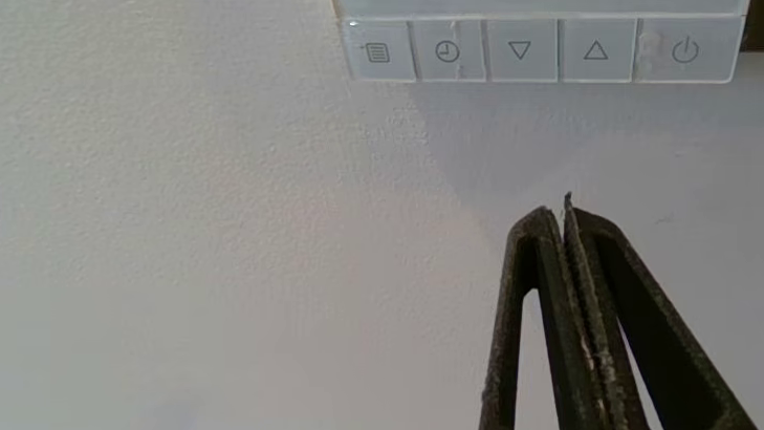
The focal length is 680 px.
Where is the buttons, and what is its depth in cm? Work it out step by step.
Location: (541, 50)
Edges: (487, 51), (558, 51)
Span in the image = 558 - 487 = 71 px
True span ≈ 1.5 cm
Depth = focal length · true span / span in the image = 680 · 1.5 / 71 = 14.4 cm
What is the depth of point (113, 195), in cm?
22.0
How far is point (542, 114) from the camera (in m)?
0.177
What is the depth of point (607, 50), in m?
0.142
